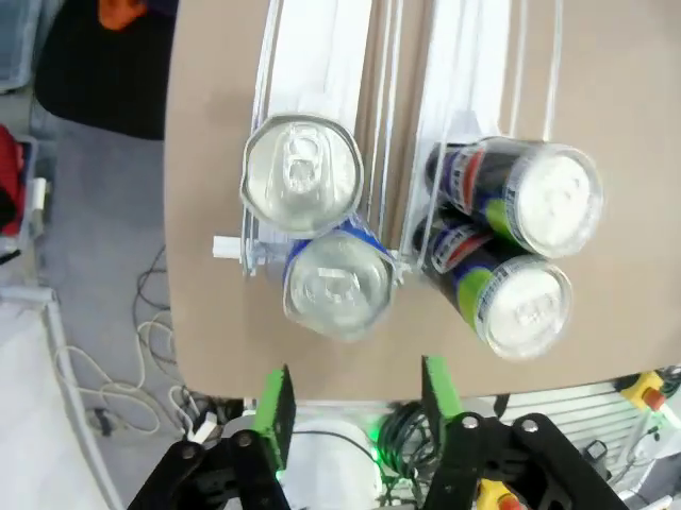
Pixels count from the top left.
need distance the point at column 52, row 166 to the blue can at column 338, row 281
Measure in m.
Best guess: 1.424 m.

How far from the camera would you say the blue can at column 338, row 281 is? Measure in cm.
The blue can at column 338, row 281 sits about 16.9 cm away.

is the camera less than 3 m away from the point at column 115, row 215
Yes.

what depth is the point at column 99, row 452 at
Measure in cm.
143.6 cm.

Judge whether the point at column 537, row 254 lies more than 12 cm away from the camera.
Yes.

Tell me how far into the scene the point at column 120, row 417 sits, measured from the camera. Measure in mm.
The point at column 120, row 417 sits about 1386 mm away.

